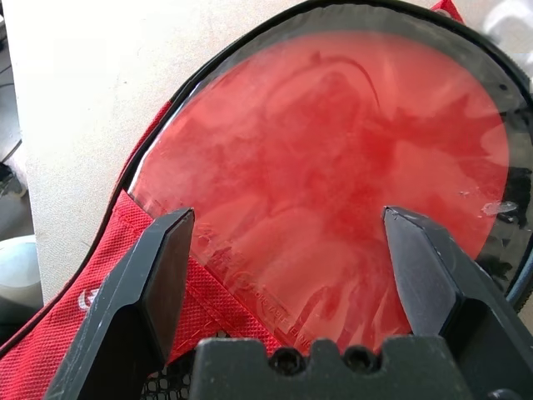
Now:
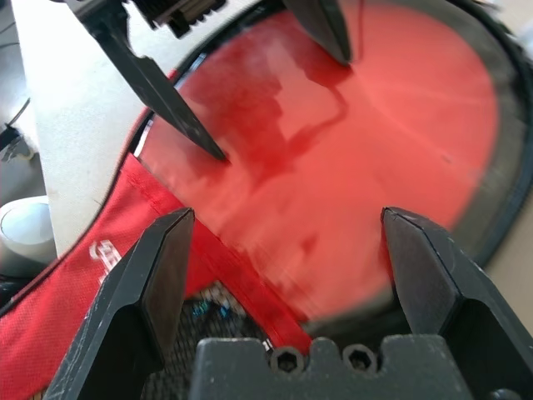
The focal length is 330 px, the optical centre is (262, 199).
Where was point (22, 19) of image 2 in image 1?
[19, 60]
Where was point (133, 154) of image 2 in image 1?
[126, 191]
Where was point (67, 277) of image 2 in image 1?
[54, 329]
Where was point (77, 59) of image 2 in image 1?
[71, 97]
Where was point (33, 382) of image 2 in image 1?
out of view
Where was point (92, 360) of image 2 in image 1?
on the gripper
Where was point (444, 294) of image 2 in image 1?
on the gripper
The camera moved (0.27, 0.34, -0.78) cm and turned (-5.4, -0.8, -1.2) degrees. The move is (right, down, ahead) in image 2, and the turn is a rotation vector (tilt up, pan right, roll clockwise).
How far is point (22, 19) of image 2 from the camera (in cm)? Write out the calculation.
Same point in image 1: (19, 60)
Lens distortion: small
Corrected for the turn = (19, 60) rotated by (5.4, 0.8, 1.2) degrees = (18, 18)
Shift in x = 18 − 22 = -4 px, too small to triangulate
Depth by eye ≈ 27.5 cm
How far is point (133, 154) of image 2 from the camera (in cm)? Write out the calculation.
Same point in image 1: (126, 191)
Lens distortion: small
Corrected for the turn = (126, 191) rotated by (5.4, 0.8, 1.2) degrees = (131, 157)
Shift in y = 157 − 154 = 3 px, too small to triangulate
Depth by eye ≈ 16.5 cm
